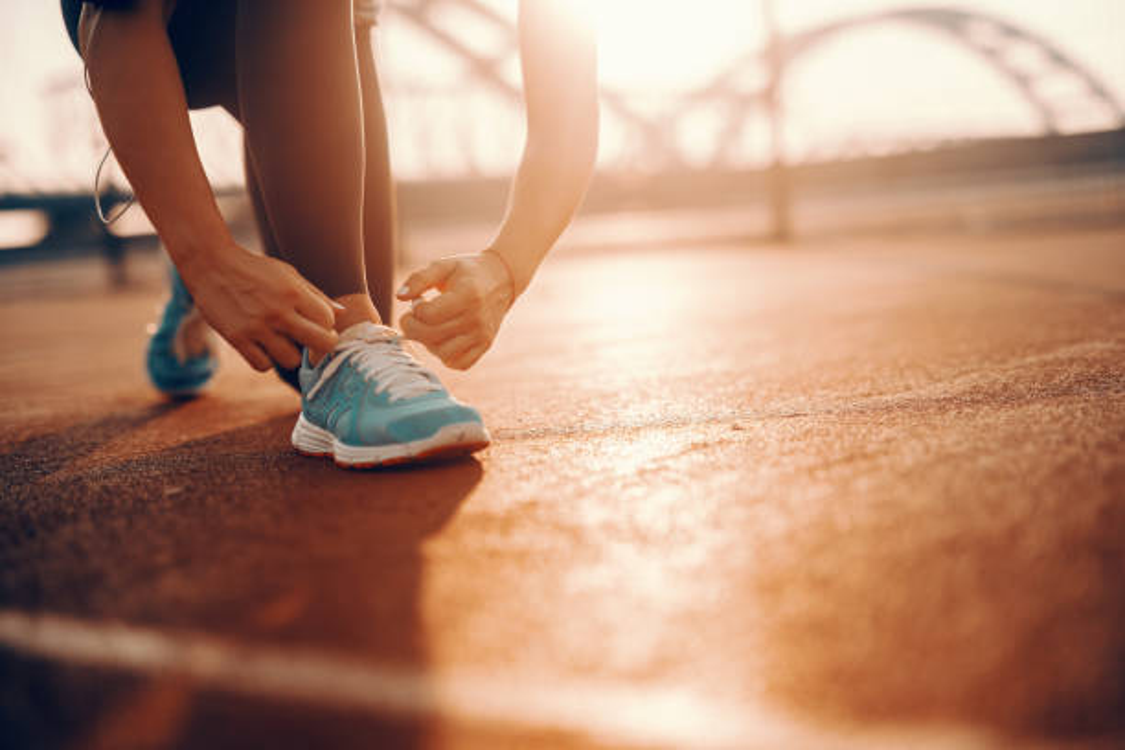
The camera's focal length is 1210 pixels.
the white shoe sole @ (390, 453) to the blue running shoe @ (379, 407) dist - 0.050 meters
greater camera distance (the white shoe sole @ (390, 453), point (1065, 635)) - the white shoe sole @ (390, 453)
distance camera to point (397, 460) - 1.168 meters
